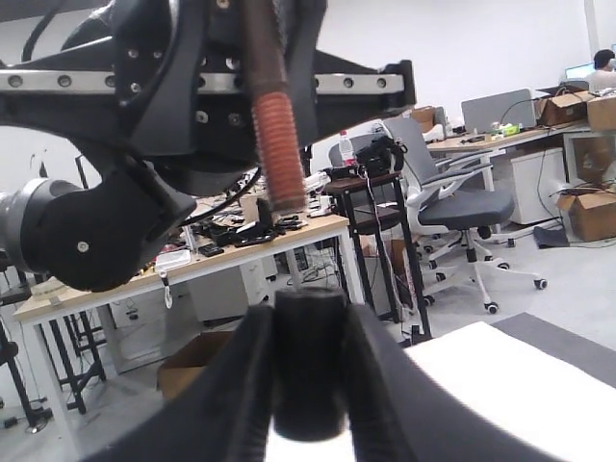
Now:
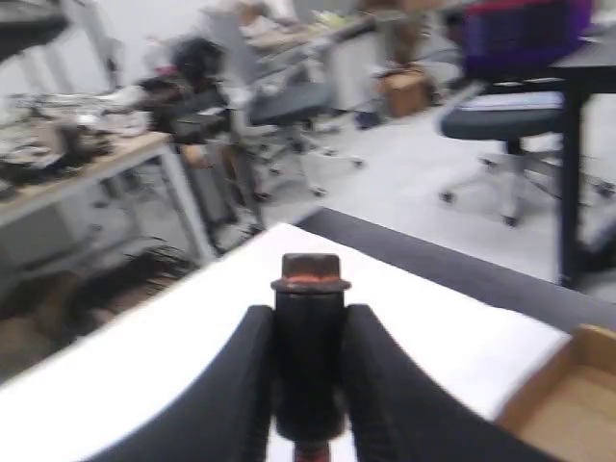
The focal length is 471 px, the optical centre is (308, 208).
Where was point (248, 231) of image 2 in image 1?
[410, 333]
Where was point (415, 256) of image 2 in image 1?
out of view
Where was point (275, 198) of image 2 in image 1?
[442, 305]
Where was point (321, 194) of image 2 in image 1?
[496, 310]
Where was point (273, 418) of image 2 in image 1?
on the gripper
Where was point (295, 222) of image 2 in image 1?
[494, 325]
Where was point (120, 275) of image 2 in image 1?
hidden
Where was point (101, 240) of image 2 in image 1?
hidden
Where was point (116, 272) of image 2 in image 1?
hidden
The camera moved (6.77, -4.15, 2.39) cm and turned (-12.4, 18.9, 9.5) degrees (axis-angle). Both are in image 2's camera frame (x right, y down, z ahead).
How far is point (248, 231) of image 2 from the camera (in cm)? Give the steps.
Same point in image 1: (410, 333)
Lens distortion: small
Corrected for the turn = (410, 333) rotated by (12.4, -18.9, -9.5) degrees = (262, 222)
Disparity in x = 262 - 248 = 14 px
Pixels from centre = 262 - 308 = -46 px
Depth = (focal length * move right - pixels from centre * move ahead) / disparity = (471 * 6.77 - (-46) * 2.39) / 14 = (3188.67 - (-109.94)) / 14 = 3298.61 / 14 = 235.6 cm
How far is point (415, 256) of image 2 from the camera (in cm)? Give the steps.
Same point in image 1: out of view, so can't triangulate
Depth by eye ~ 62.8 cm
